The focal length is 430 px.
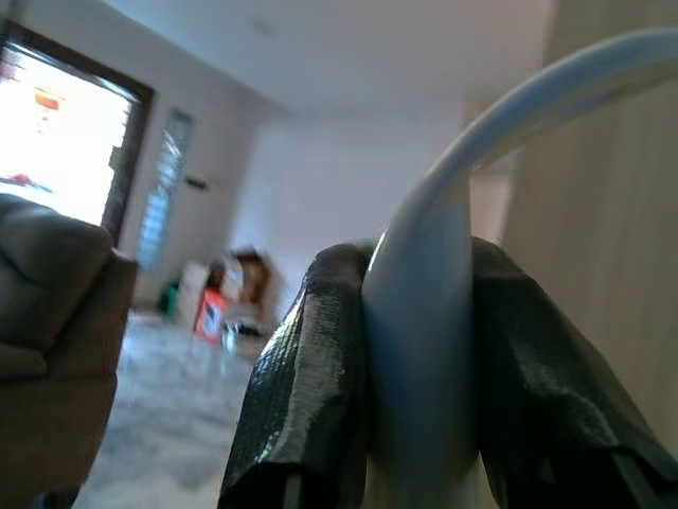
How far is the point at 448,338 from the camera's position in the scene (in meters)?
0.068

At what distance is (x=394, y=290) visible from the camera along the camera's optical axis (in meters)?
0.067

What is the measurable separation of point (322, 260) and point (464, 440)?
39mm

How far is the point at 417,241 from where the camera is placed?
0.216 ft

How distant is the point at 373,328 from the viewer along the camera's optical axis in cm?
6.9

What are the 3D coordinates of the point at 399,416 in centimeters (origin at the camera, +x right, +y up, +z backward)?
(1.0, -2.7, -6.9)

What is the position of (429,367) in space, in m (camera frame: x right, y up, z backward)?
(0.014, -0.019, -0.068)

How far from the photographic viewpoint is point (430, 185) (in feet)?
0.214

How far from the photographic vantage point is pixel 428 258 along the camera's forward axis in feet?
0.217

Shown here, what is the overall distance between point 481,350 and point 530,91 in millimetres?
39

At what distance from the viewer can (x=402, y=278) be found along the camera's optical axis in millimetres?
67

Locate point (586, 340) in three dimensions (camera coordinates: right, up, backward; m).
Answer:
(0.035, -0.013, -0.061)

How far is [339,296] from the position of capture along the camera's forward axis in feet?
0.222

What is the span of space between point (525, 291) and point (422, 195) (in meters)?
0.022

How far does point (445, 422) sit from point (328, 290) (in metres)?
0.029

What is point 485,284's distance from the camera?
0.070 meters

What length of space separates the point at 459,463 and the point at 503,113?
5.6cm
